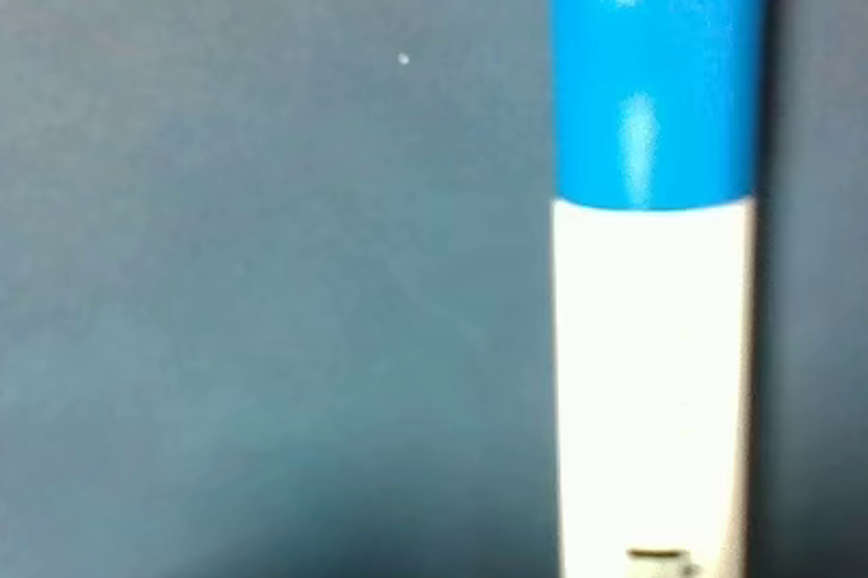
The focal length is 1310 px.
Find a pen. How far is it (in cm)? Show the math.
Pixel: (654, 451)
Opposite edges: (557, 428), (747, 428)
Size in pixels = 747 - 557 = 190 px
True size ~ 1.6 cm
Distance = focal length * true size / size in pixels = 1310 * 1.6 / 190 = 11.0 cm
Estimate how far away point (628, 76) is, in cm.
10.1
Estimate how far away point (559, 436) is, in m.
0.120
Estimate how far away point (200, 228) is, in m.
0.118
